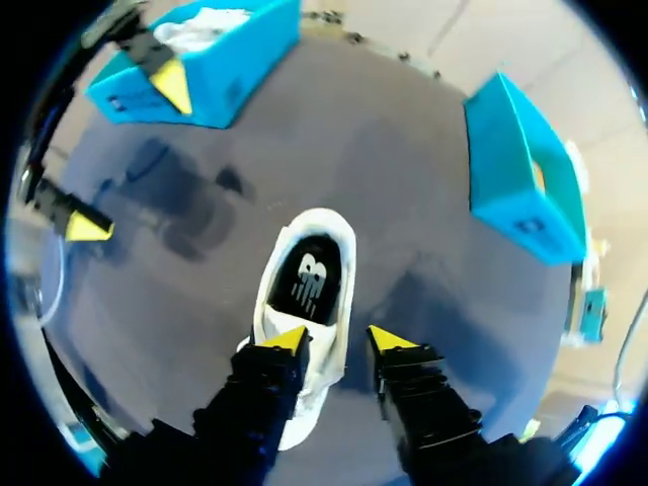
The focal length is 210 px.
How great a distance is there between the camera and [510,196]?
221 millimetres

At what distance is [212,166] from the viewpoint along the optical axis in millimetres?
239

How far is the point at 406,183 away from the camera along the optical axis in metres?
0.29

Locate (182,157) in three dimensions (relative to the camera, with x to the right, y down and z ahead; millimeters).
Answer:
(-228, -134, 230)

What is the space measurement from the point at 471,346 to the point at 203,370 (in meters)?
0.42

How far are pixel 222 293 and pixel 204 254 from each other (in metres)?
0.05

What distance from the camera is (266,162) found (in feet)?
0.83

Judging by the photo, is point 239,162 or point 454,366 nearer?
point 239,162

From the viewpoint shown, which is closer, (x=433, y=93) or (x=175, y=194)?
(x=175, y=194)

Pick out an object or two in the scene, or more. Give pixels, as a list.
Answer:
- dark insole (309, 278)

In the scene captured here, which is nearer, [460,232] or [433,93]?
[460,232]

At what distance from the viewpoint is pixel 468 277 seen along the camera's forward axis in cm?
29.7

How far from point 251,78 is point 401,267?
365mm

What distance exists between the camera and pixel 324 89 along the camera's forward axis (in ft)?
0.93

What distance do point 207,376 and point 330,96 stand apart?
45.5 centimetres

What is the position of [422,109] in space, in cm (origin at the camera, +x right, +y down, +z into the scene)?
(15.9, -26.3, 31.9)

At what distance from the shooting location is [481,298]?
11.79 inches

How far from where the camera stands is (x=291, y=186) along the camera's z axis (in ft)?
0.84
